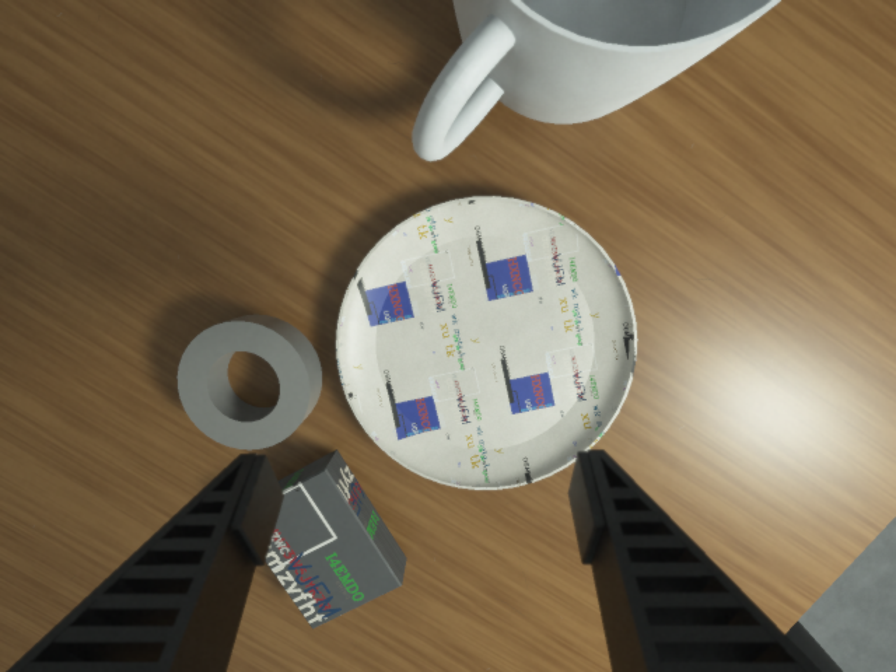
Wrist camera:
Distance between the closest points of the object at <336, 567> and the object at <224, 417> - 2.0 centimetres
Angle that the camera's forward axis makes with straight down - 11 degrees
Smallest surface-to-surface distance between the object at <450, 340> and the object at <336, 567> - 2.1 centimetres
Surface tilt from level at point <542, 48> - 89 degrees
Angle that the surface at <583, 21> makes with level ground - 0 degrees
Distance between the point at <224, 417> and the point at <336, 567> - 8.5 centimetres
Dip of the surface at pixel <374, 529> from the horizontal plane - 89 degrees
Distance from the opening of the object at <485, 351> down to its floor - 0.9 centimetres
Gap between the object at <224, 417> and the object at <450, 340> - 1.2 centimetres
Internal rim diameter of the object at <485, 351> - 12.8 centimetres
